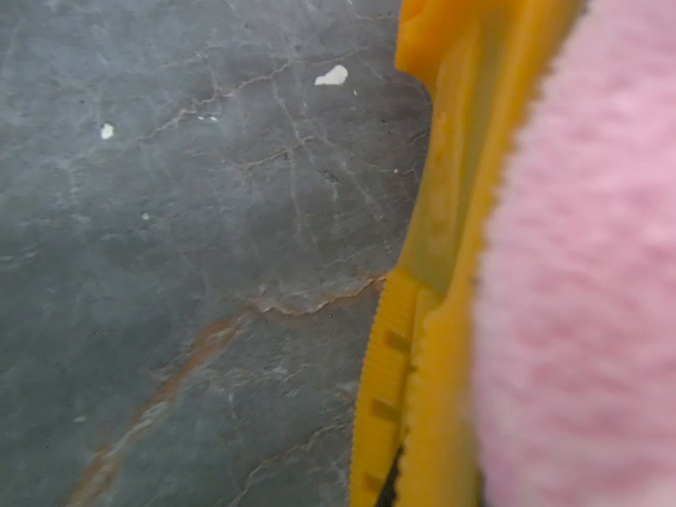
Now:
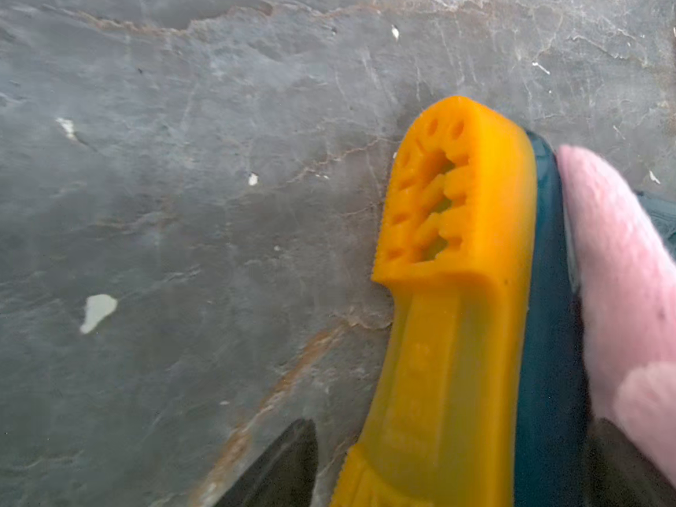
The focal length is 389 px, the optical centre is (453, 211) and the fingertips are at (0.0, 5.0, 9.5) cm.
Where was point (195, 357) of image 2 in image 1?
[36, 362]
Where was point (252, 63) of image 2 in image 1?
out of view
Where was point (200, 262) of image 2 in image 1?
[38, 241]
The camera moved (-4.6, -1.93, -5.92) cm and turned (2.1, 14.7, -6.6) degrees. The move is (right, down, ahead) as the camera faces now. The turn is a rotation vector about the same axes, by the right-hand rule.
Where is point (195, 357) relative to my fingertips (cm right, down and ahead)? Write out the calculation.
Same point in image 1: (36, 362)
Lens distortion: small
Corrected for the turn = (36, 362) rotated by (-2.1, -14.7, 6.6) degrees = (-309, 372)
Shift in x = -309 - 195 = -504 px
Pixels from centre = -309 - 453 = -762 px
Depth = (focal length × move right - pixels from centre × move ahead) / shift = (389 × (-4.6) - (-762) × (-5.92)) / (-504) = (-1789.4 - 4511.04) / (-504) = -6300.44 / (-504) = 12.5 cm
Right of the camera ≈ -8.3 cm
Down from the camera ≈ 4.4 cm
From the fingertips = (right, down, depth) - fingertips = (-8.3, 4.4, 12.5) - (0.0, 5.0, 9.5) = (-8.3, -0.6, 3.0) cm
Between the fingers? no
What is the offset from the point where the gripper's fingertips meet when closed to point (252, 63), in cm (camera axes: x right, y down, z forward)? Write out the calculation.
Same point in image 1: out of view, so can't triangulate
Depth by eye ≈ 14.5 cm
Right of the camera ≈ -7.5 cm
Down from the camera ≈ -5.2 cm
From the fingertips = (right, down, depth) - fingertips = (-7.5, -5.2, 14.5) - (0.0, 5.0, 9.5) = (-7.5, -10.2, 5.0) cm
Between the fingers? no
